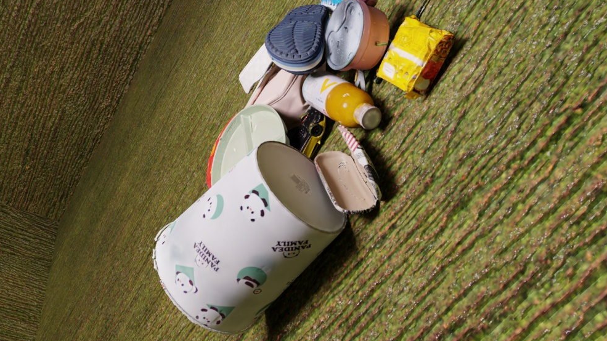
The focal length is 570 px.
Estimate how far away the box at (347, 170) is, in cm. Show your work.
Endpoints: (337, 127), (376, 205)
True size ≈ 13.5 cm
Size in pixels = sqrt((376 - 337)^2 + (205 - 127)^2) = 87 px
Distance from the camera = focal length * true size / size in pixels = 570 * 13.5 / 87 = 88.4 cm
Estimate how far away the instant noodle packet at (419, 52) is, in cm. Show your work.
Endpoints: (443, 30), (406, 97)
True size ≈ 11.7 cm
Size in pixels = sqrt((443 - 406)^2 + (97 - 30)^2) = 77 px
Distance from the camera = focal length * true size / size in pixels = 570 * 11.7 / 77 = 86.6 cm
